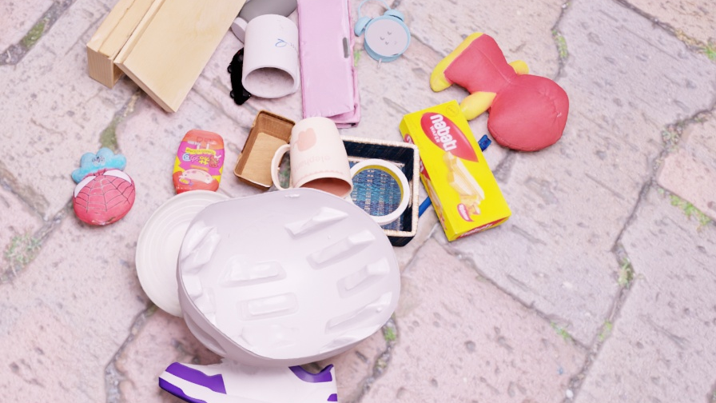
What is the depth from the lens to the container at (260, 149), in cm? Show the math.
Edges: (277, 114), (249, 184)
True size across the line of sight: about 11.3 cm
Size in the image = sqrt((277 - 249)^2 + (184 - 114)^2) = 75 px
Focal length: about 730 px
Distance = focal length * true size / size in the image = 730 * 11.3 / 75 = 110.0 cm
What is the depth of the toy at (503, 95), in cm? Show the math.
Edges: (445, 57), (559, 139)
True size across the line of sight: about 21.9 cm
Size in the image = sqrt((559 - 445)^2 + (139 - 57)^2) = 140 px
Distance = focal length * true size / size in the image = 730 * 21.9 / 140 = 114.2 cm
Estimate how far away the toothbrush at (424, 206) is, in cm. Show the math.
Edges: (488, 137), (418, 210)
True size across the line of sight: about 15.6 cm
Size in the image = sqrt((488 - 418)^2 + (210 - 137)^2) = 101 px
Distance = focal length * true size / size in the image = 730 * 15.6 / 101 = 112.8 cm
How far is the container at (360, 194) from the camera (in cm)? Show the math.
Edges: (280, 183), (420, 183)
True size across the line of sight: about 20.6 cm
Size in the image = 420 - 280 = 140 px
Distance = focal length * true size / size in the image = 730 * 20.6 / 140 = 107.4 cm
